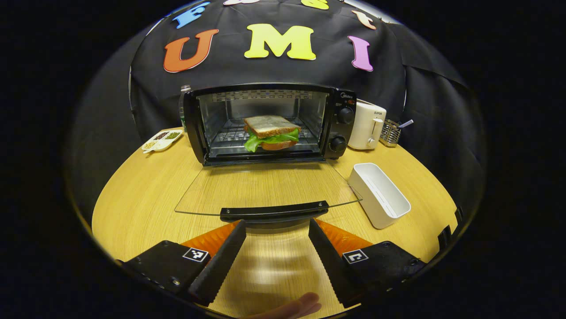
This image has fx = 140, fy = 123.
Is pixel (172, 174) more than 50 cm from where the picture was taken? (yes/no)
no
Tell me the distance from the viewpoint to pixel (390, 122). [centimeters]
The depth is 35.3 cm.
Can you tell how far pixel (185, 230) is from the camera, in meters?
The depth is 0.153 m.
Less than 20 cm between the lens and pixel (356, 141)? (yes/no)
no
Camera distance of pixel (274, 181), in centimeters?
Depth: 25.5 cm.
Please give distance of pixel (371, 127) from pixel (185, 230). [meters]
0.462 m or so.
